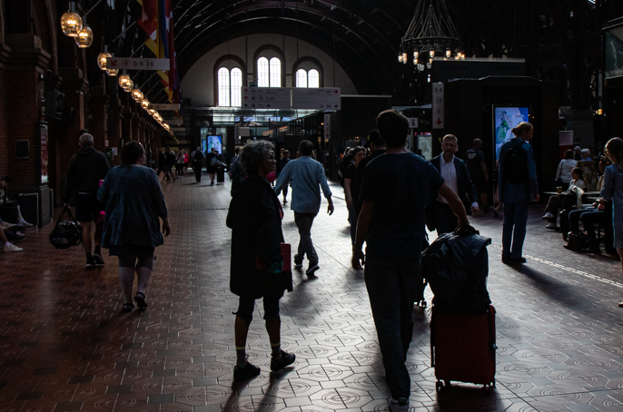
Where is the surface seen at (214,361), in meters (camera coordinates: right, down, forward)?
(-0.62, 1.00, 4.41)

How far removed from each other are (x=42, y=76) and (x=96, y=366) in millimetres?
10193

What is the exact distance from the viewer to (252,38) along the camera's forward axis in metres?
55.3

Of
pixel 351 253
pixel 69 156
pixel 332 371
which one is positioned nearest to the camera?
pixel 332 371

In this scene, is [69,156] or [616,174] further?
[69,156]

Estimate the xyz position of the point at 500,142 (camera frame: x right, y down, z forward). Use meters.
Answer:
(4.38, -1.46, 15.16)

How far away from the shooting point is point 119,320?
18.2 ft

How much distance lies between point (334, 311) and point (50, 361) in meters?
2.25

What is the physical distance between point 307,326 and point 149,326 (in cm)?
124

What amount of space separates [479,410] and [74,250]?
25.0 feet

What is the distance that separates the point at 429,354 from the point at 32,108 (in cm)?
1049

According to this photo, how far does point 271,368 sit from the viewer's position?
4.17 meters

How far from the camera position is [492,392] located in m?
3.72

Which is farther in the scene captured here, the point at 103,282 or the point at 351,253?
the point at 351,253

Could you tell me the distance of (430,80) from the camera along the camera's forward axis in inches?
684

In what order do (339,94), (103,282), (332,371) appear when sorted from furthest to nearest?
(339,94) → (103,282) → (332,371)

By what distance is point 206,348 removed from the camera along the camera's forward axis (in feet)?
15.4

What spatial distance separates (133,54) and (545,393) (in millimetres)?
27158

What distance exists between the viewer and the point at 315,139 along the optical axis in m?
32.0

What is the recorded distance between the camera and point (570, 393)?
3.65 metres

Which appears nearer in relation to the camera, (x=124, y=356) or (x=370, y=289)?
(x=370, y=289)

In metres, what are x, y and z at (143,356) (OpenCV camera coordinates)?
(-1.10, 0.99, 4.54)

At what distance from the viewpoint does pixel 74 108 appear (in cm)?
1643
